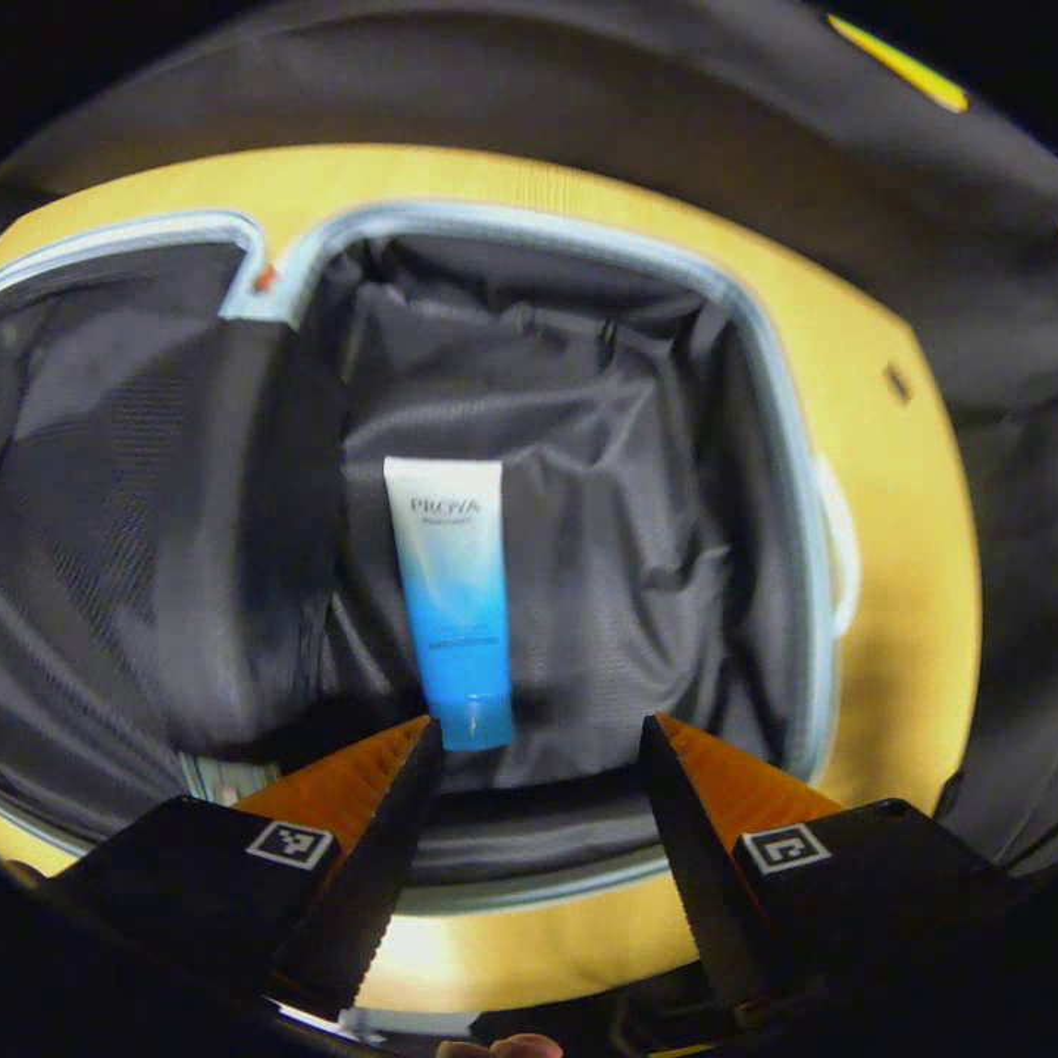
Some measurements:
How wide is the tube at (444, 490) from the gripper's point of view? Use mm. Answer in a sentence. The width across the tube at (444, 490) works out to 36 millimeters.
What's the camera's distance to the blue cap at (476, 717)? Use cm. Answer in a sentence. The z-distance from the camera to the blue cap at (476, 717) is 15.6 centimeters.
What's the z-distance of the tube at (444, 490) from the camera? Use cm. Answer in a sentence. The camera sees the tube at (444, 490) at a depth of 17.5 centimeters.
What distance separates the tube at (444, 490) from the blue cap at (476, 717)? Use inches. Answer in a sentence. The distance of the tube at (444, 490) from the blue cap at (476, 717) is about 3.9 inches.
